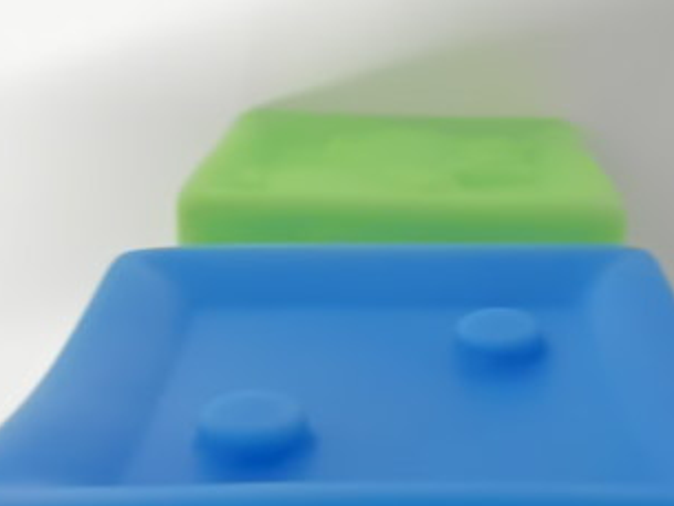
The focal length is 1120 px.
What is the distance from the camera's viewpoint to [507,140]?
166mm

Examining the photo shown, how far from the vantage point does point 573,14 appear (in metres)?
0.173

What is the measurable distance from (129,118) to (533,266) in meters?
0.096

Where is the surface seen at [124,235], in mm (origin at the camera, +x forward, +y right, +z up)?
(188, -35, 3)

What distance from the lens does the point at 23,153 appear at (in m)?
0.185

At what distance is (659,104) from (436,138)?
0.038 meters

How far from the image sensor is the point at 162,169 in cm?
18.4

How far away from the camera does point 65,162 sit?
0.185 metres

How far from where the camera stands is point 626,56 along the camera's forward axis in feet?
0.570

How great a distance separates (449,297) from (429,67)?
81 millimetres

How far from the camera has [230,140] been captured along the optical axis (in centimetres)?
16.5

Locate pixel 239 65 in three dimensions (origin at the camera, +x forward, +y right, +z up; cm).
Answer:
(17.9, -1.5, 3.0)

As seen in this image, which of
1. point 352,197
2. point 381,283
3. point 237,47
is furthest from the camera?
point 237,47

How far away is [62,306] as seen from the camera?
0.631 feet

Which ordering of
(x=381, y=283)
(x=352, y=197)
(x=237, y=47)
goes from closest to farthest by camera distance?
(x=381, y=283), (x=352, y=197), (x=237, y=47)

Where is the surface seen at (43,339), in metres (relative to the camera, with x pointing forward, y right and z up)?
(0.195, -0.050, -0.015)

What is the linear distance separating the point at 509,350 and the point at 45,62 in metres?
0.115

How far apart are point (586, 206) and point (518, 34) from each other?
0.050 m

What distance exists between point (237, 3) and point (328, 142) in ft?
0.097

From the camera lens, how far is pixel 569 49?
0.174 meters

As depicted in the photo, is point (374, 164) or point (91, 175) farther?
point (91, 175)

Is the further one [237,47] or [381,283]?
[237,47]
